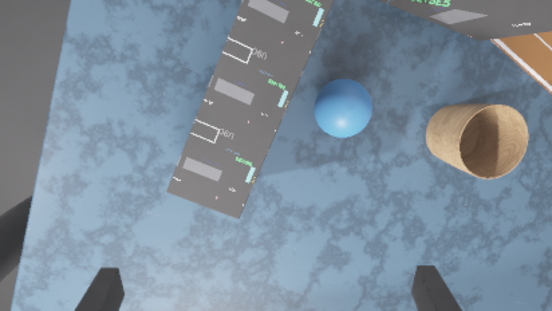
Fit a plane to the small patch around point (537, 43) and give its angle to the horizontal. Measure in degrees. 0
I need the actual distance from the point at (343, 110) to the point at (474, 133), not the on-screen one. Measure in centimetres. 18.8
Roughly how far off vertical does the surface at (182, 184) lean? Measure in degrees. 90
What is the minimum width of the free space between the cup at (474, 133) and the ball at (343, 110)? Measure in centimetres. 8.0
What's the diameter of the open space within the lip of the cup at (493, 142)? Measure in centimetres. 7.2
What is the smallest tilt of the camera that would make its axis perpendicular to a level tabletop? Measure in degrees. 12
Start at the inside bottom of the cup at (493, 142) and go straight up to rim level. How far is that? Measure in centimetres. 7.8
